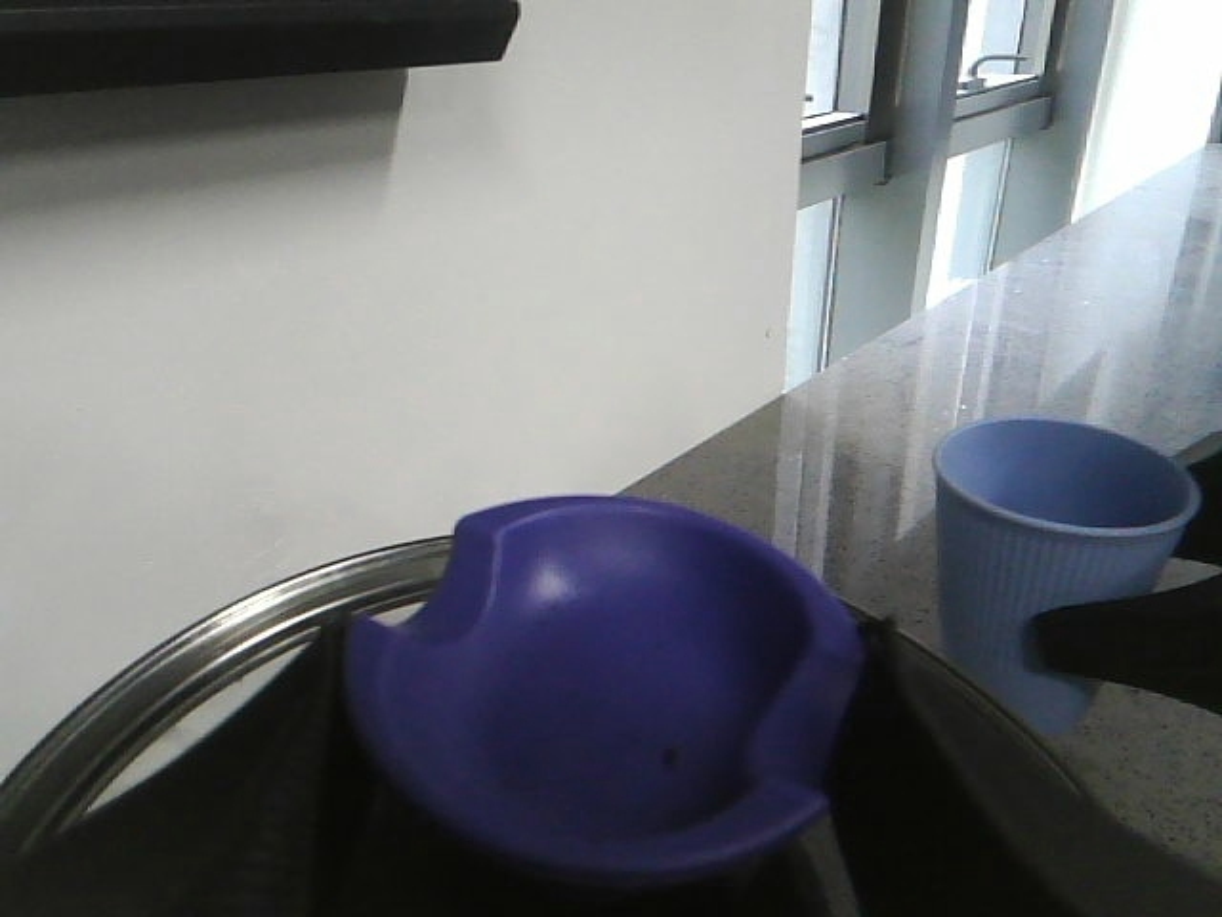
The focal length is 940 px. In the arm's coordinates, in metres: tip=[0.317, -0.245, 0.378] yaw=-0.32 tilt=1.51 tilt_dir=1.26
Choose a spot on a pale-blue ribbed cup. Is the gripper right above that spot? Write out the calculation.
Pale-blue ribbed cup: at (1041, 545)
Spot straight below the gripper: (609, 688)
Error right in the image ≈ 0.142 m
Error up in the image ≈ 0.182 m
Image right, in the arm's axes = (cos(yaw), sin(yaw)) = (cos(-0.32), sin(-0.32)) = (0.949, -0.315)
Image up, in the arm's axes = (-sin(yaw), cos(yaw)) = (0.315, 0.949)
Move = error right × image right + error up × image up = 0.142 × (0.949, -0.315) + 0.182 × (0.315, 0.949) = (0.192, 0.128) m
Target = tip + move = (0.317, -0.245) + (0.192, 0.128) = (0.509, -0.117) m
Distance to move = √(0.192² + 0.128²) = 0.231 m
Lined up (within 0.02 m)? 0.231 ≥ 0.02, so no
